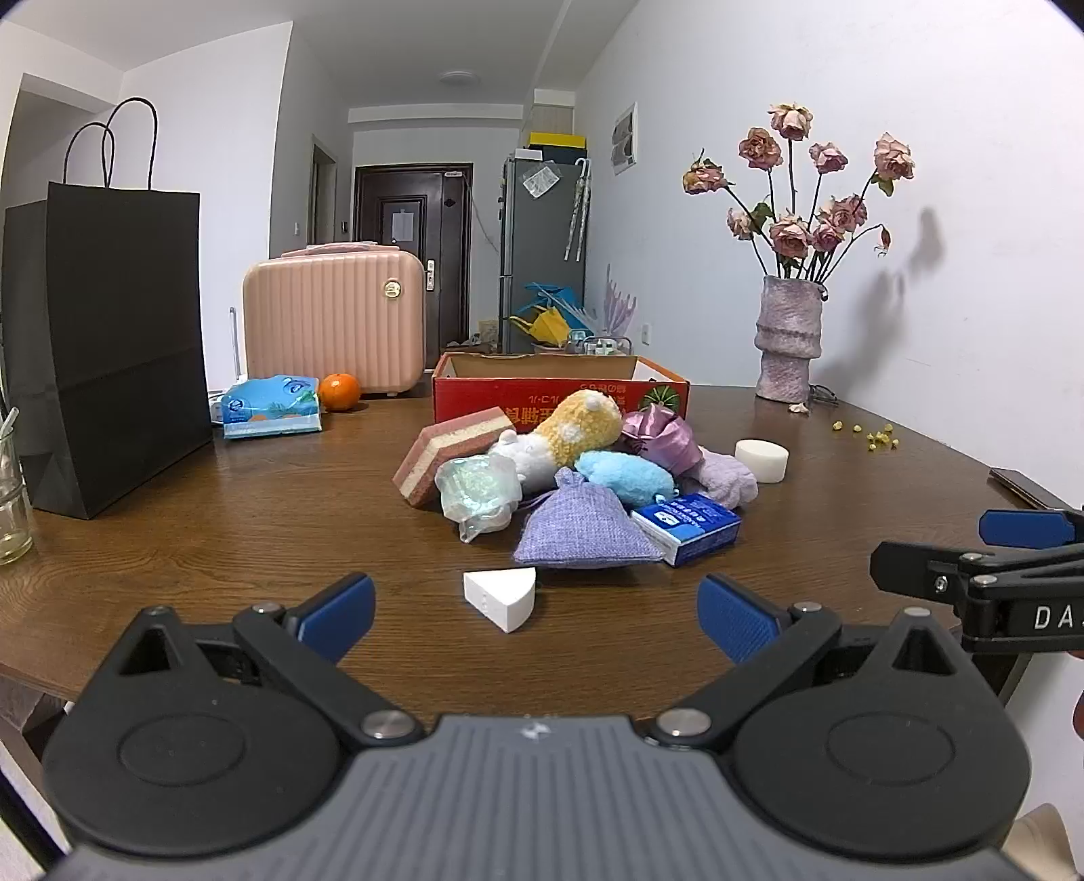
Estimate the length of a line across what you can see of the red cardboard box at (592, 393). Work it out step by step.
True size ≈ 32.7 cm
Edges: (433, 391), (687, 395)
Size in pixels = sqrt((687 - 433)^2 + (395 - 391)^2) = 254 px
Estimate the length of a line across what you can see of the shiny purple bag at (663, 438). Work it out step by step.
True size ≈ 4.7 cm
Edges: (651, 461), (676, 414)
Size in pixels = sqrt((676 - 651)^2 + (461 - 414)^2) = 53 px
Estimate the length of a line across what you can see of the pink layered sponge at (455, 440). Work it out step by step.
True size ≈ 11.3 cm
Edges: (399, 489), (493, 407)
Size in pixels = sqrt((493 - 399)^2 + (489 - 407)^2) = 125 px
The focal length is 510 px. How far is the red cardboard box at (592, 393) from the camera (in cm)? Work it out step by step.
Distance from the camera = focal length * true size / size in pixels = 510 * 32.7 / 254 = 65.7 cm
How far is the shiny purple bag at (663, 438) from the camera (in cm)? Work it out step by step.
Distance from the camera = focal length * true size / size in pixels = 510 * 4.7 / 53 = 45.2 cm
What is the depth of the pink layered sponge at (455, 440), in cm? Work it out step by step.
Distance from the camera = focal length * true size / size in pixels = 510 * 11.3 / 125 = 46.1 cm
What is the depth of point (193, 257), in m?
0.487
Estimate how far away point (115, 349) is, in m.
0.376
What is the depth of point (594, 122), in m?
2.870
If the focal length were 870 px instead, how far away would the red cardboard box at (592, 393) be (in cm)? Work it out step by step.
Distance from the camera = focal length * true size / size in pixels = 870 * 32.7 / 254 = 112.0 cm
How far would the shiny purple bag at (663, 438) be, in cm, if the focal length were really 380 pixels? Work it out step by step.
Distance from the camera = focal length * true size / size in pixels = 380 * 4.7 / 53 = 33.7 cm
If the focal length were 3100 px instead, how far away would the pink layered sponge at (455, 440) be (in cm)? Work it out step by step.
Distance from the camera = focal length * true size / size in pixels = 3100 * 11.3 / 125 = 280.2 cm
